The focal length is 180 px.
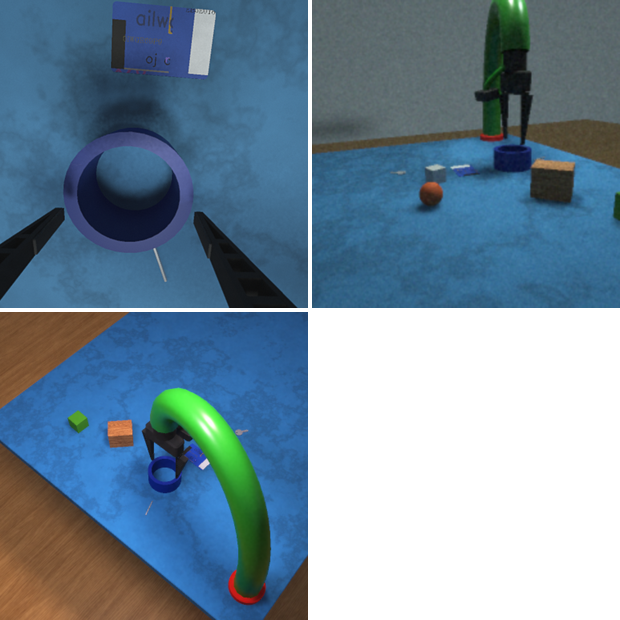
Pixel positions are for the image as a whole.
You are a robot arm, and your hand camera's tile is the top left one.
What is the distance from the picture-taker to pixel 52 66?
6.12 inches

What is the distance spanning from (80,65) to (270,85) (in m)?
0.17

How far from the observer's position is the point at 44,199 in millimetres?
181

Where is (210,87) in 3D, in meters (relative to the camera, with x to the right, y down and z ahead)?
(0.051, -0.060, 0.162)

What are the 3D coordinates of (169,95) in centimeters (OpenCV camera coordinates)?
(1.4, -5.3, 16.3)

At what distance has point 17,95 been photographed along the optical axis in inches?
6.29

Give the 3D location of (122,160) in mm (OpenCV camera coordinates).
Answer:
(-31, 6, 175)

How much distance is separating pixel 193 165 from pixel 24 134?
0.545ft

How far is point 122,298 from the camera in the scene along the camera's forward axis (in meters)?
0.21

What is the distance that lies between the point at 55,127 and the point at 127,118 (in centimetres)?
6.8

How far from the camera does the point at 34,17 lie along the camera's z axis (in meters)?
0.15

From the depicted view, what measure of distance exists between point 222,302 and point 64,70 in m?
0.30

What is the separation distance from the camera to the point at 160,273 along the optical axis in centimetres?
20.3

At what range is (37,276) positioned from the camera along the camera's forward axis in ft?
0.66

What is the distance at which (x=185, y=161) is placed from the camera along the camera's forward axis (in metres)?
0.18

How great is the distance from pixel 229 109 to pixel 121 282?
221 millimetres

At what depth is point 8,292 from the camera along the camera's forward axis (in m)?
0.20

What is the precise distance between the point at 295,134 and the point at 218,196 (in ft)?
0.31
